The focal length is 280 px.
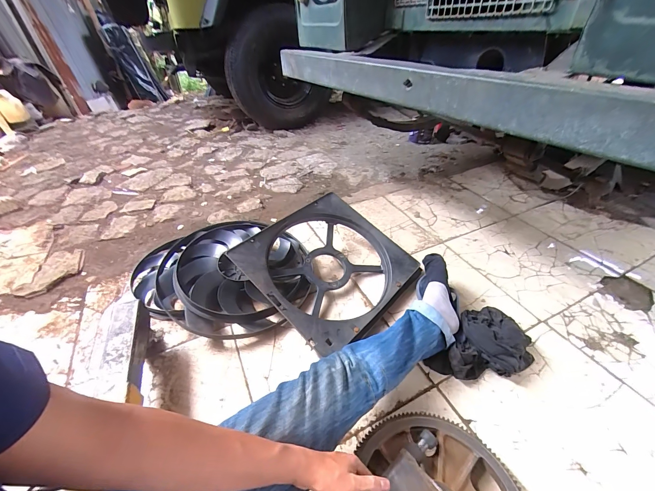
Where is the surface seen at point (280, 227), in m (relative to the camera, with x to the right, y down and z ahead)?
(-0.152, -0.059, 0.913)

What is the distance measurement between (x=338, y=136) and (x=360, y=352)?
1.743m

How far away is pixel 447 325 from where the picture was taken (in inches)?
28.02

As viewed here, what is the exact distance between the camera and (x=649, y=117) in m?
0.434

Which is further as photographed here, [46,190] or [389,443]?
[46,190]

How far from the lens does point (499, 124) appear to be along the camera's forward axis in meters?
0.620

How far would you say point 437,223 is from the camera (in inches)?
46.97

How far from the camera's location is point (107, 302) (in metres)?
0.901

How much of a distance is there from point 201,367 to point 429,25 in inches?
50.04

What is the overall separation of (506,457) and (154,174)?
5.912 ft

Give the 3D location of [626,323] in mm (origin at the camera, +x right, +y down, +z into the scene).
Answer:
(841, 221, 802)

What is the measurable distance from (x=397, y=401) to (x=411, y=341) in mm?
143

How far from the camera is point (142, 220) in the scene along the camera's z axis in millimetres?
1219

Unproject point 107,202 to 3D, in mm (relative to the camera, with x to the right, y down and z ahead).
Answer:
(-1013, -197, 1311)

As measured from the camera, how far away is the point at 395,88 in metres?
0.777

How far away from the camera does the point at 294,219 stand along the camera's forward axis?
0.990 m

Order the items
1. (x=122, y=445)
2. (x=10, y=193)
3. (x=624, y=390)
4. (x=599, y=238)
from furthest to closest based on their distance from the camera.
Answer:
(x=10, y=193)
(x=599, y=238)
(x=624, y=390)
(x=122, y=445)

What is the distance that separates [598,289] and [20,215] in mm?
2211

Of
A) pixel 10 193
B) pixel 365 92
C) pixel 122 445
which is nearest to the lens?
pixel 122 445

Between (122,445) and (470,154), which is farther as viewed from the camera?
(470,154)

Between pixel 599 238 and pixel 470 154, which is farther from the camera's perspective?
pixel 470 154

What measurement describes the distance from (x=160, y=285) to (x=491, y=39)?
1195 millimetres

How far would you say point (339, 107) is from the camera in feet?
7.435
